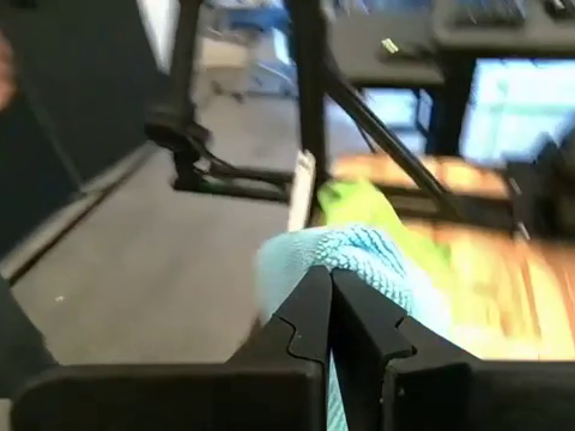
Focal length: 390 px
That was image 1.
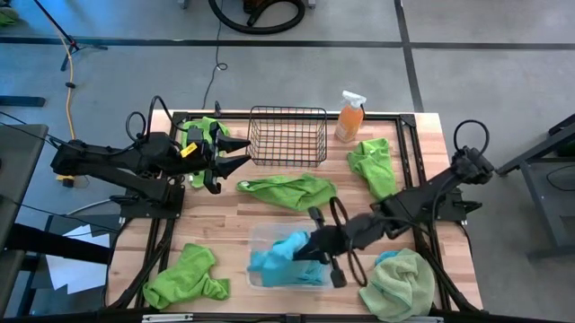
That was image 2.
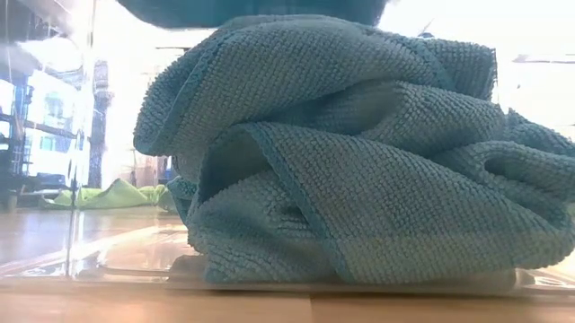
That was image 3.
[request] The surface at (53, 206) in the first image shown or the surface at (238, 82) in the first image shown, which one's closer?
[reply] The surface at (53, 206) in the first image shown.
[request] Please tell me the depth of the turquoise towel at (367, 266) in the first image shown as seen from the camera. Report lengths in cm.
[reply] 11 cm.
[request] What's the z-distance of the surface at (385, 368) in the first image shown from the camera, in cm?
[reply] 6 cm.
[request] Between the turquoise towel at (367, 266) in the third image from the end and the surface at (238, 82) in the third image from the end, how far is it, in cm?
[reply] 322 cm.
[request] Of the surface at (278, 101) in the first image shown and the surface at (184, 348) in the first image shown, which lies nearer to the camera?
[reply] The surface at (184, 348) in the first image shown.
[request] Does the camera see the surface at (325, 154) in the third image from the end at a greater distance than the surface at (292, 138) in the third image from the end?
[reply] No.
